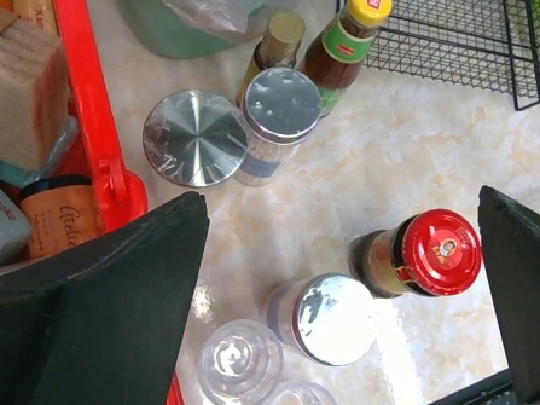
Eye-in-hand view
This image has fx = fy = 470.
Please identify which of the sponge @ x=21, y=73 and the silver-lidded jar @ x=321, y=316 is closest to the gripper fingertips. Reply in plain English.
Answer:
Closer one's the silver-lidded jar.
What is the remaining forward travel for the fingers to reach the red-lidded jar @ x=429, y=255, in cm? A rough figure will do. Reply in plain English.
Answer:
Close to 8 cm.
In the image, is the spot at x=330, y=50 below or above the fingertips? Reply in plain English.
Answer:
The spot at x=330, y=50 appears above the fingertips in the image.
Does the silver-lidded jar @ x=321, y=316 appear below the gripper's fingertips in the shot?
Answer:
Yes.
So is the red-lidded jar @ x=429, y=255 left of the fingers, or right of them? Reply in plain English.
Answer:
Right, I think.
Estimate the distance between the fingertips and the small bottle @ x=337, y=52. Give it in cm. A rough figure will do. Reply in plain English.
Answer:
26 cm in a straight line.
